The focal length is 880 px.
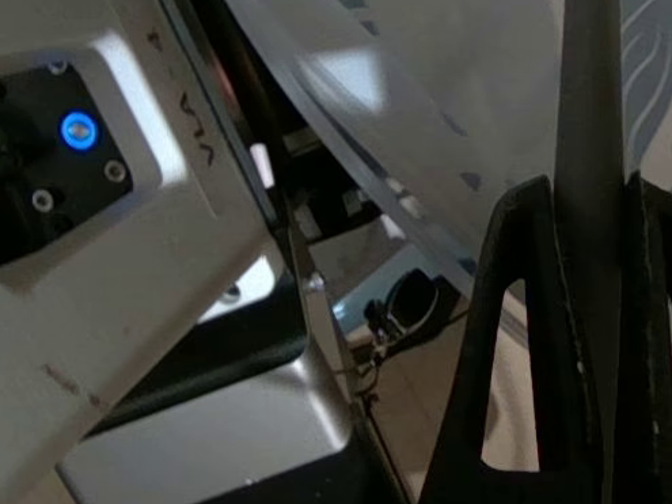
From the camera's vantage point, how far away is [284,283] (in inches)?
17.10

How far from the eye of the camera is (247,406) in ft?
1.44

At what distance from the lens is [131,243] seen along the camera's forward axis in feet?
1.02

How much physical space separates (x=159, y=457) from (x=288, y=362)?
0.273 feet

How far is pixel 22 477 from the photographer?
0.22m

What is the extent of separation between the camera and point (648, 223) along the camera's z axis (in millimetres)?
109

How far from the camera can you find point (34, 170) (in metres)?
0.44

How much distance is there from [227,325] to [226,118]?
98mm

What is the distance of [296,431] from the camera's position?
1.435 feet

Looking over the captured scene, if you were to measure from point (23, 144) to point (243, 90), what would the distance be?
103mm

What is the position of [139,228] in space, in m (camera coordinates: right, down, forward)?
(-0.065, -0.008, 0.321)

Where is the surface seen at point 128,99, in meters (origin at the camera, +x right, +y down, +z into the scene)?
(-0.079, -0.061, 0.369)

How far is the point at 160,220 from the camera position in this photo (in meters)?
0.34

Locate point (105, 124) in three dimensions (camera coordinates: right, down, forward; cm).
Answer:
(-10.4, -6.0, 43.5)

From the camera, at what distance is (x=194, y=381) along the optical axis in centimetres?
44.5
